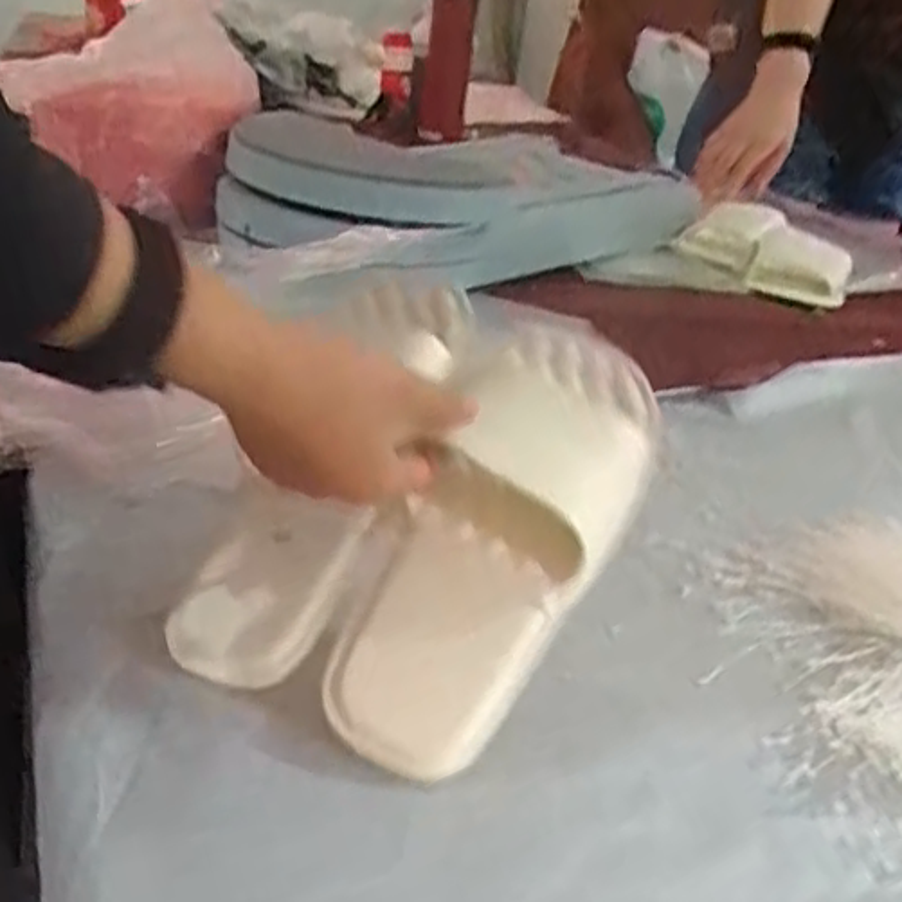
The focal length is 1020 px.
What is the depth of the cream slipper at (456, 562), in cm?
47.5
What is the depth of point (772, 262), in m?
1.06
